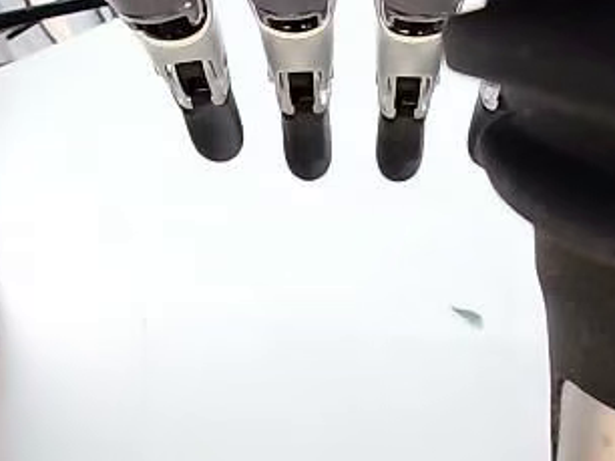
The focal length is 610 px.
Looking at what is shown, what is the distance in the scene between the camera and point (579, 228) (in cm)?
6.1

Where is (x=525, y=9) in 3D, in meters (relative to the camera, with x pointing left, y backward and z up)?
(-0.020, -0.057, 0.020)

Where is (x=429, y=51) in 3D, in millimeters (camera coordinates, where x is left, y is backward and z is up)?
(-27, -140, 39)

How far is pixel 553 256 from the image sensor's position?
2.79 inches

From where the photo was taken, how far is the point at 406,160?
0.186m

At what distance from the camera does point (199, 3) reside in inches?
4.77

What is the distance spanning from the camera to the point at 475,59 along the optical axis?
0.063 meters

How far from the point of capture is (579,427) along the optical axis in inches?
3.02

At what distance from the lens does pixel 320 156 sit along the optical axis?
0.198m

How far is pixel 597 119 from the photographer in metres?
0.056

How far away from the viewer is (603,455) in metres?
0.074
